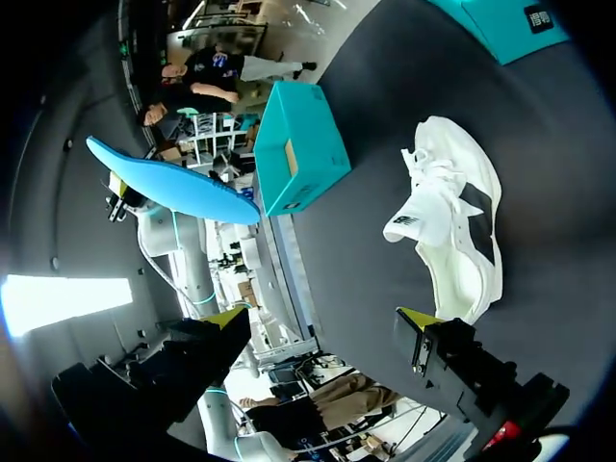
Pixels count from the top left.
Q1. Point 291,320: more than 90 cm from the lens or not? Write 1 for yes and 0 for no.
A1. 1

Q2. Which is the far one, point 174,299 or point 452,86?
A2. point 174,299

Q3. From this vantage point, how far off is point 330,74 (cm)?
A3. 43.1 cm

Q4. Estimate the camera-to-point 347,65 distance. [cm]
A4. 36.6 cm

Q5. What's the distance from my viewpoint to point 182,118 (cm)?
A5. 232.0 cm

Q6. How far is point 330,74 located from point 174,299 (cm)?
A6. 498.0 cm

